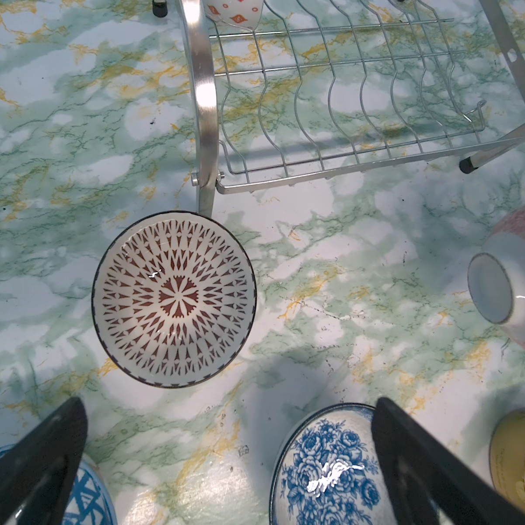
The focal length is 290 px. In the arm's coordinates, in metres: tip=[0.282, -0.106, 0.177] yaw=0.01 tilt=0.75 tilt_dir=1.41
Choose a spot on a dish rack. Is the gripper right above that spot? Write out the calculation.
Dish rack: pixel (380, 117)
Going straight down, the gripper lands at: (197, 370)
Gap right in the picture ~ 0.207 m
Gap up in the picture ~ 0.247 m
Picture right, in the arm's axes = (cos(yaw), sin(yaw)) = (cos(0.01), sin(0.01)) = (1.000, 0.010)
Picture up, in the arm's axes = (-sin(yaw), cos(yaw)) = (-0.010, 1.000)
Move = gap right * picture right + gap up * picture up = 0.207 * (1.000, 0.010) + 0.247 * (-0.010, 1.000) = (0.205, 0.249) m
Target = tip + move = (0.282, -0.106) + (0.205, 0.249) = (0.487, 0.143) m
Distance to move = sqrt(0.205**2 + 0.249**2) = 0.323 m
Lined up (within 0.02 m)? 0.323 >= 0.02, so no
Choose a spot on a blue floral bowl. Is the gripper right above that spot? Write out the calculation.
Blue floral bowl: pixel (327, 485)
Going straight down, the gripper lands at: (197, 370)
Gap right in the picture ~ 0.111 m
Gap up in the picture ~ -0.090 m
Picture right, in the arm's axes = (cos(yaw), sin(yaw)) = (cos(0.01), sin(0.01)) = (1.000, 0.010)
Picture up, in the arm's axes = (-sin(yaw), cos(yaw)) = (-0.010, 1.000)
Move = gap right * picture right + gap up * picture up = 0.111 * (1.000, 0.010) + (-0.090) * (-0.010, 1.000) = (0.112, -0.089) m
Target = tip + move = (0.282, -0.106) + (0.112, -0.089) = (0.394, -0.195) m
Distance to move = sqrt(0.112**2 + (-0.089)**2) = 0.143 m
Lined up (within 0.02 m)? 0.143 >= 0.02, so no
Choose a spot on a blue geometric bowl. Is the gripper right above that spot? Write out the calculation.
Blue geometric bowl: pixel (91, 505)
Going straight down, the gripper lands at: (197, 370)
Gap right in the picture ~ -0.064 m
Gap up in the picture ~ -0.072 m
Picture right, in the arm's axes = (cos(yaw), sin(yaw)) = (cos(0.01), sin(0.01)) = (1.000, 0.010)
Picture up, in the arm's axes = (-sin(yaw), cos(yaw)) = (-0.010, 1.000)
Move = gap right * picture right + gap up * picture up = -0.064 * (1.000, 0.010) + (-0.072) * (-0.010, 1.000) = (-0.063, -0.073) m
Target = tip + move = (0.282, -0.106) + (-0.063, -0.073) = (0.219, -0.179) m
Distance to move = sqrt((-0.063)**2 + (-0.073)**2) = 0.096 m
Lined up (within 0.02 m)? 0.096 >= 0.02, so no
